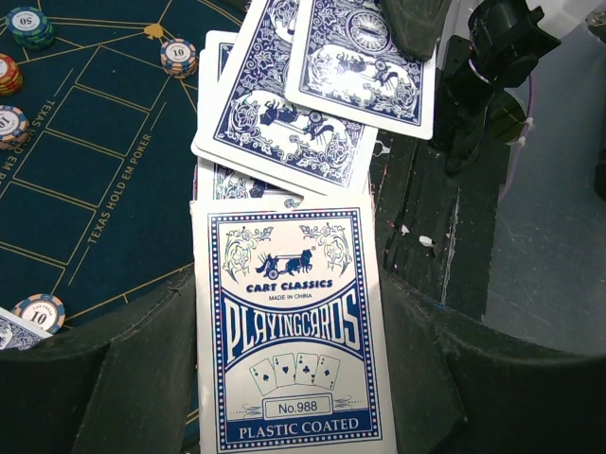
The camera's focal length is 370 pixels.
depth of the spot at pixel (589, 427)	1 in.
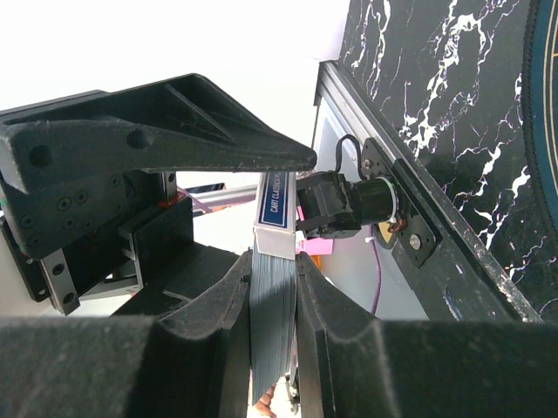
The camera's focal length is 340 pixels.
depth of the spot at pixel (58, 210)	6 in.
